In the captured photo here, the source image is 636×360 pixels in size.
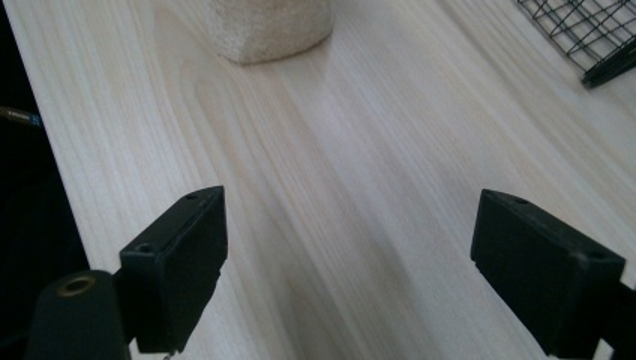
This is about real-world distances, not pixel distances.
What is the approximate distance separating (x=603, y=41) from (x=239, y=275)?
0.22m

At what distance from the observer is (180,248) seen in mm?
69

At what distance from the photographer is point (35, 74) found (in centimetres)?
15.5

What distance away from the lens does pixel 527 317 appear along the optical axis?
0.07 m

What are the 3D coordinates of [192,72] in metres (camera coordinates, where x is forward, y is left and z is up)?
(0.159, 0.061, 0.052)

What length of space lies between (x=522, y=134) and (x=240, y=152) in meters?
0.13

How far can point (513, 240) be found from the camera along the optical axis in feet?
0.26

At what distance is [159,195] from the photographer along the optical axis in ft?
0.46

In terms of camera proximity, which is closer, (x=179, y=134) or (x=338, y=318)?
(x=338, y=318)

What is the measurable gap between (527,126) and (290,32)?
121mm

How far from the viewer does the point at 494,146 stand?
0.496ft

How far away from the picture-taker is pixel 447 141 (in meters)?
0.15

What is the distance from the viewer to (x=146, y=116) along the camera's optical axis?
5.94 inches

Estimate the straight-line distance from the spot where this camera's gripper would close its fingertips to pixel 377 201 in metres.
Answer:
0.03

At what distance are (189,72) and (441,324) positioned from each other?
0.16m

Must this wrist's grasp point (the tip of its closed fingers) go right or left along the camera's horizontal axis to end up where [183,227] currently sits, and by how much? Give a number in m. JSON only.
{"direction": "left", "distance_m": 0.039}

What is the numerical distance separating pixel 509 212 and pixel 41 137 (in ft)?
1.11

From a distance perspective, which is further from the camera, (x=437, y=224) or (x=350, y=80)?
(x=350, y=80)

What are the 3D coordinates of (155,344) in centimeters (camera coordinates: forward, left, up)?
(6.6, 3.3, -3.3)

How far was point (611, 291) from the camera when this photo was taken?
2.45 inches

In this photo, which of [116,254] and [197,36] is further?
[197,36]

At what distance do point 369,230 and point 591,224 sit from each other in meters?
0.10

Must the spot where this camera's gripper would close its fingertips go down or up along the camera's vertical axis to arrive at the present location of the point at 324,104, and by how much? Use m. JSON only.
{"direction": "up", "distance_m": 0.043}

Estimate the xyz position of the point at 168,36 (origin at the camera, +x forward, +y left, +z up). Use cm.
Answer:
(16.5, 7.6, 7.3)

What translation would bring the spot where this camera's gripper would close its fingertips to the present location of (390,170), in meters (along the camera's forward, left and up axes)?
(0.034, -0.024, 0.011)
